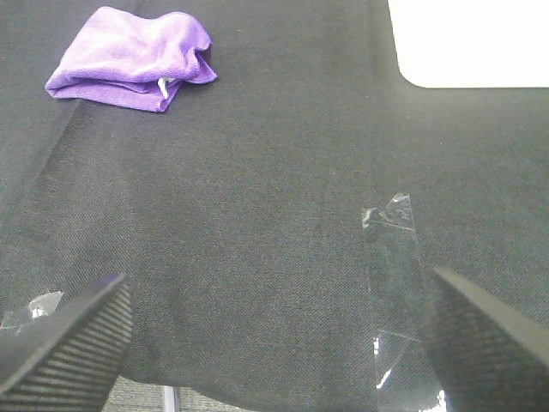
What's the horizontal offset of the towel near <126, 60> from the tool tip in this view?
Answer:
Left by 5.8 in.
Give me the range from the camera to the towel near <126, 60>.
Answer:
17.8 in.
